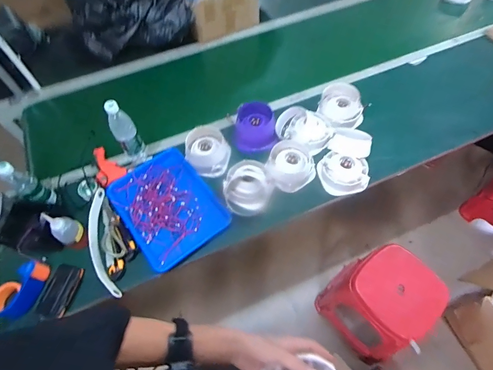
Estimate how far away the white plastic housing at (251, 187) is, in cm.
90.8
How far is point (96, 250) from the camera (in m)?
0.82
